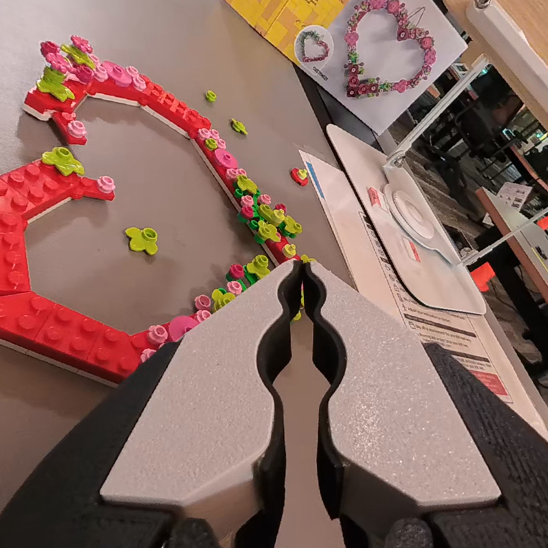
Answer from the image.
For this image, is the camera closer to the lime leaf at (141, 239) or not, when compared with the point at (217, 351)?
No

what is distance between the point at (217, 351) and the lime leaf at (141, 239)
11.7 centimeters

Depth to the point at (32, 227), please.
17.1 centimeters

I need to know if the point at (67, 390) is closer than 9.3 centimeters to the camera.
No

